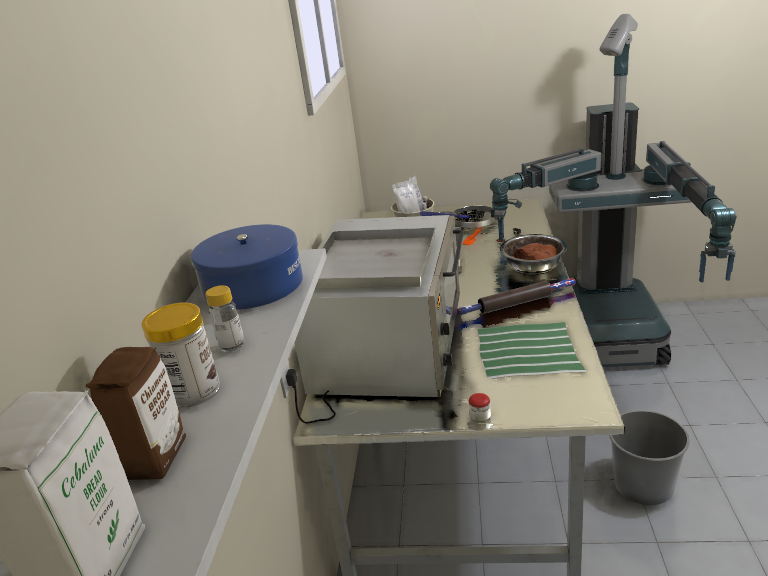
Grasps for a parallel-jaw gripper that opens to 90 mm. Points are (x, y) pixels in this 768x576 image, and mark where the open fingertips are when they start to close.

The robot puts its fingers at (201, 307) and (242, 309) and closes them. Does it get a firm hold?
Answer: Yes

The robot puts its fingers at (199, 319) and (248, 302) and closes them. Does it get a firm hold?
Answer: Yes

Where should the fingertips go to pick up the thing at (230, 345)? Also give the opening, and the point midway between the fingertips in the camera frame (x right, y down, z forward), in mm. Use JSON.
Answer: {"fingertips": [[203, 313], [241, 303]], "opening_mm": 61, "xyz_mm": [-257, 33, 1024]}

